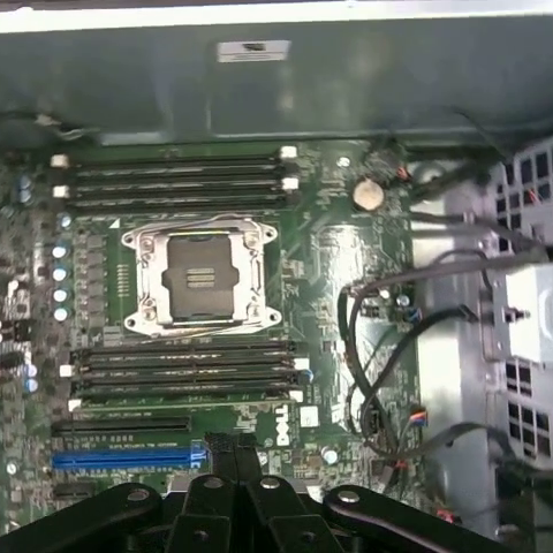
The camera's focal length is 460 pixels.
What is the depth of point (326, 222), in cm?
30.4
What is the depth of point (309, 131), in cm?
29.8
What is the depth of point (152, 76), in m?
0.213
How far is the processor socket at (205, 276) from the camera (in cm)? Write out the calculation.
Physical size ≈ 8.2 cm
Endpoints: (138, 280), (263, 274)
Size in pixels = sqrt((263 - 138)^2 + (280 - 274)^2) = 125 px
Distance from the camera = focal length * physical size / size in pixels = 460 * 8.2 / 125 = 30.2 cm
